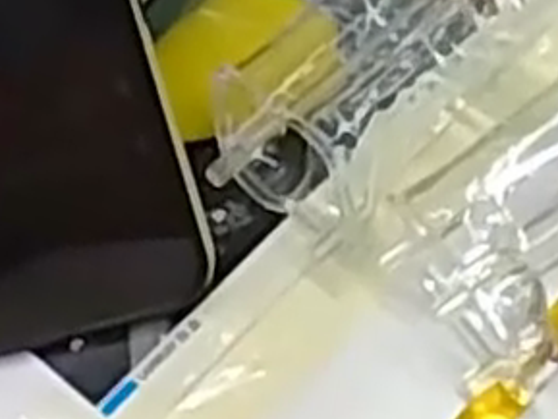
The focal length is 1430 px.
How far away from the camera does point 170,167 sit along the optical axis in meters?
0.37

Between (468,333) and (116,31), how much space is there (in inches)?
4.88

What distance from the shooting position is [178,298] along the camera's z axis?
39.8cm

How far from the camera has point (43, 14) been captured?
34.3 cm

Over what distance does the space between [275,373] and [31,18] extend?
0.382ft

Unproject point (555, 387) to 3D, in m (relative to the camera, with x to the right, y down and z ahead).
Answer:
(0.073, 0.047, 0.376)

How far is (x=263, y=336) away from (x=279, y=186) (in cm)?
4.6

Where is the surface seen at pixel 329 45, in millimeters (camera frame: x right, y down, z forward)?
(14, -47, 405)

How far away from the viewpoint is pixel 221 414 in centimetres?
38.7

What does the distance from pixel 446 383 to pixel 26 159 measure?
0.407 feet

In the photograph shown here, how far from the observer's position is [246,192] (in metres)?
0.41

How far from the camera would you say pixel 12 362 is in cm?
40.2

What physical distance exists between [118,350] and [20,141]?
0.07 metres

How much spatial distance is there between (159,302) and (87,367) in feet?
0.09

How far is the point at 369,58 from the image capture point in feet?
1.31

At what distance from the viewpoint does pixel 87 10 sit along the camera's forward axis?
13.58 inches

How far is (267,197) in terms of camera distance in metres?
0.41

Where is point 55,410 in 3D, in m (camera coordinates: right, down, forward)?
(-0.060, 0.054, 0.394)
